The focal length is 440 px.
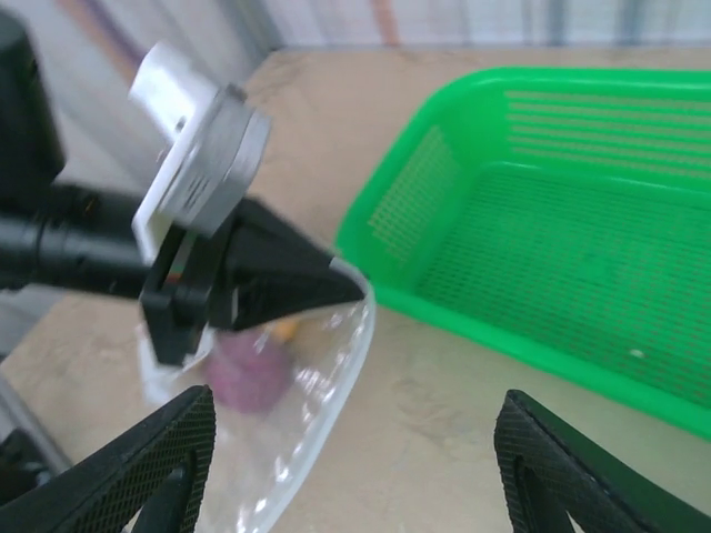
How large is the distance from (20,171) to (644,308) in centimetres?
40.8

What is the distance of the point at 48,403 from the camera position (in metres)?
0.54

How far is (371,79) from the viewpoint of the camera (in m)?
0.67

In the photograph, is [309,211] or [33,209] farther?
[309,211]

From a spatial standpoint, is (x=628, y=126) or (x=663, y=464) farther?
(x=628, y=126)

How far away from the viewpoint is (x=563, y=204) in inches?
16.38

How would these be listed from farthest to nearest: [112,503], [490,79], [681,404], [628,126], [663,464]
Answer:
1. [490,79]
2. [628,126]
3. [663,464]
4. [681,404]
5. [112,503]

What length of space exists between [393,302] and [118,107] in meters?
0.64

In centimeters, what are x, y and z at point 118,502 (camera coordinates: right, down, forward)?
(-3.4, 3.5, 6.3)

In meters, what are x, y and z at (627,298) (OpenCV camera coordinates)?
(0.220, 0.028, 0.349)

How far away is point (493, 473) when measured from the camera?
12.62 inches

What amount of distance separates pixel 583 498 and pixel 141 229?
0.542 feet

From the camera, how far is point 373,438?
14.49 inches

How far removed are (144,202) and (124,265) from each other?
0.05m

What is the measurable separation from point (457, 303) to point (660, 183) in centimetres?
21.0

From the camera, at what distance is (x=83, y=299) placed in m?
0.63

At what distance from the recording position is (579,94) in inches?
14.91

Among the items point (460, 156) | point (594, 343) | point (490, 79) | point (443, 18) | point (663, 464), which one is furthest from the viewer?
point (443, 18)

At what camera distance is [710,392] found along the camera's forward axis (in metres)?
0.30

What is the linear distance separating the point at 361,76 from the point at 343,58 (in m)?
0.08

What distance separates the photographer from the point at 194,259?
18.8 cm

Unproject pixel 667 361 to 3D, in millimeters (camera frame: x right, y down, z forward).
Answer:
(228, 71, 315)

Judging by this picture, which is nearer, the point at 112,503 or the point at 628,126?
the point at 112,503
